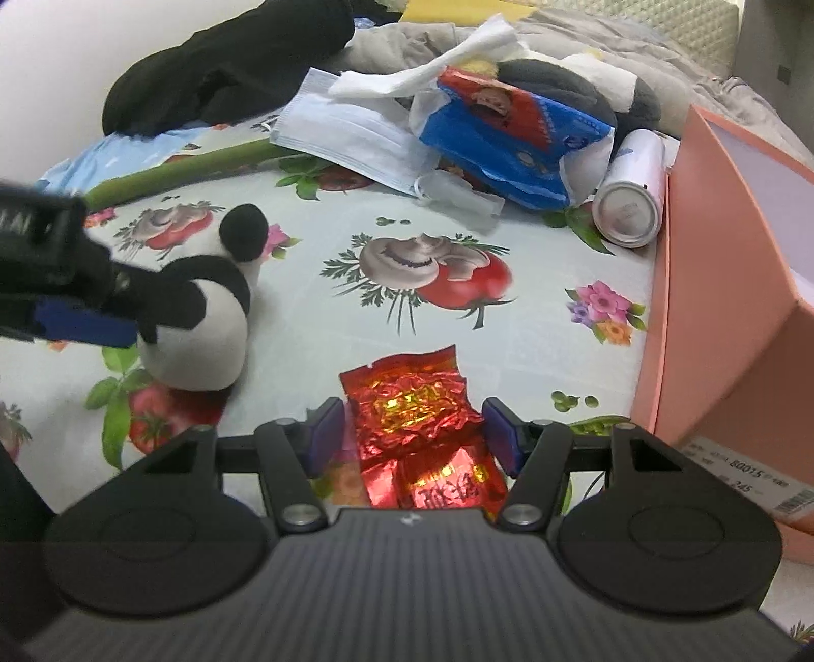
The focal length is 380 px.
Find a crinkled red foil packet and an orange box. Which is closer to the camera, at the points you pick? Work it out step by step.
Crinkled red foil packet: at (422, 446), depth ≈ 13.9 cm
Orange box: at (725, 389), depth ≈ 8.2 cm
Compare the depths: 8.2 < 13.9
Closer to the camera: orange box
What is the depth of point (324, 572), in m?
0.047
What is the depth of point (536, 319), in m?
0.215
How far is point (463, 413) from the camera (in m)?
0.147
